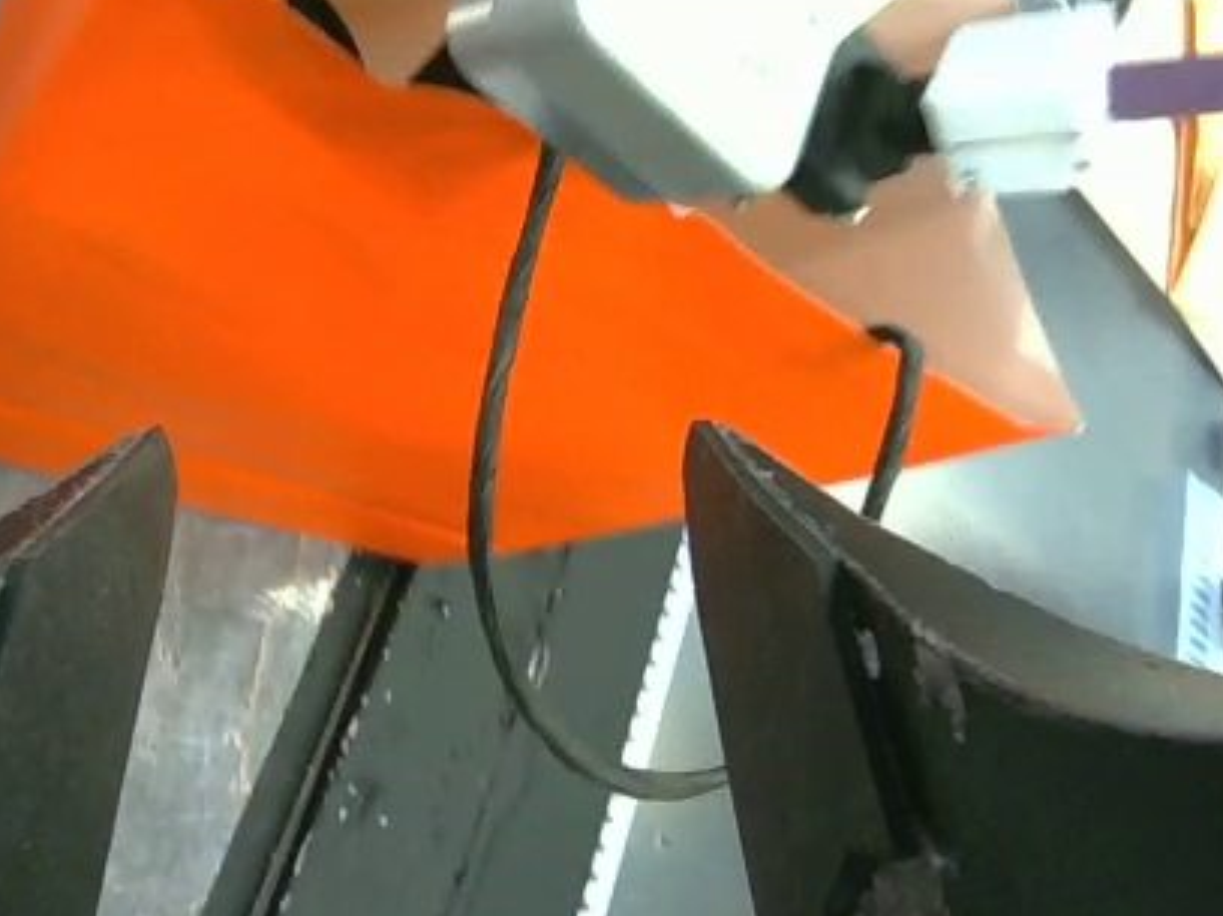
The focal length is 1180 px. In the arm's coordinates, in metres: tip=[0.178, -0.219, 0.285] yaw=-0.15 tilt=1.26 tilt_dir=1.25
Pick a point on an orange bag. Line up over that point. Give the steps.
Orange bag: at (190, 226)
Spot straight below the gripper: (47, 612)
Error right in the image ≈ -0.012 m, ignoring height (the point only appears right of the landing spot because of the viewpoint)
Error up in the image ≈ 0.059 m
Image right, in the arm's axes = (cos(yaw), sin(yaw)) = (cos(-0.15), sin(-0.15)) = (0.989, -0.149)
Image up, in the arm's axes = (-sin(yaw), cos(yaw)) = (0.149, 0.989)
Move = error right * image right + error up * image up = -0.012 * (0.989, -0.149) + 0.059 * (0.149, 0.989) = (-0.003, 0.060) m
New position = tip + move = (0.178, -0.219) + (-0.003, 0.060) = (0.175, -0.159) m
Length of the move = sqrt((-0.003)^2 + 0.060^2) = 0.060 m
Already lined up (within 0.02 m)? 0.060 >= 0.02, so no
